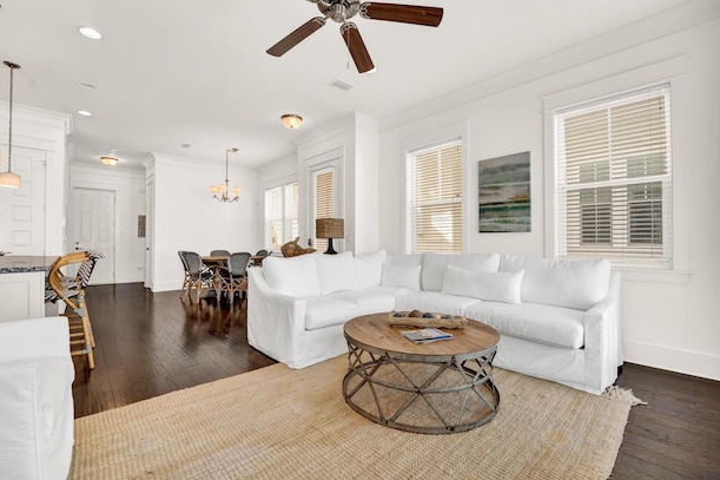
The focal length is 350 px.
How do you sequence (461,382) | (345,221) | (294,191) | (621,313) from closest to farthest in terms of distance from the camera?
(461,382) → (621,313) → (345,221) → (294,191)

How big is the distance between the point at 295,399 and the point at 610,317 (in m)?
2.36

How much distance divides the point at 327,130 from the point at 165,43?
2.68 meters

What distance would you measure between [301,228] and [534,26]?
15.0 feet

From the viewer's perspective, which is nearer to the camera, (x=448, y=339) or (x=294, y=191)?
(x=448, y=339)

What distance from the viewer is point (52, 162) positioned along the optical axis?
16.5 ft

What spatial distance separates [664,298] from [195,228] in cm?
802

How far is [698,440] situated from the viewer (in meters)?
1.87

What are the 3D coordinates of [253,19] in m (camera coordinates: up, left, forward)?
(1.83, 0.88, 2.89)

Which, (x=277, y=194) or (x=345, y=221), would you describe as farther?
(x=277, y=194)

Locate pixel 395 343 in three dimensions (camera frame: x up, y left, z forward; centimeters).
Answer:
(-62, -21, 207)

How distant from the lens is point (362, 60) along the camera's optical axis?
2593 millimetres

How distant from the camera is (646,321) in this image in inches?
117

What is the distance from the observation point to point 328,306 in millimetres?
3164

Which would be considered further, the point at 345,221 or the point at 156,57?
the point at 345,221

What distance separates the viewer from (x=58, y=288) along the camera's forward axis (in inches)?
114

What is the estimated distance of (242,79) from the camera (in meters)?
3.99

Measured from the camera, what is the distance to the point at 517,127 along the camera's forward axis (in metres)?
3.79

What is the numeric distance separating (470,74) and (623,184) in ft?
6.34

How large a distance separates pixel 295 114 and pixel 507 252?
11.5 feet

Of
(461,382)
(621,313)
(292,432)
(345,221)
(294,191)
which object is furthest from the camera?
(294,191)

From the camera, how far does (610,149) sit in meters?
3.20

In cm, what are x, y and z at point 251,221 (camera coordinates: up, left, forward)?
(48, 275, 883)
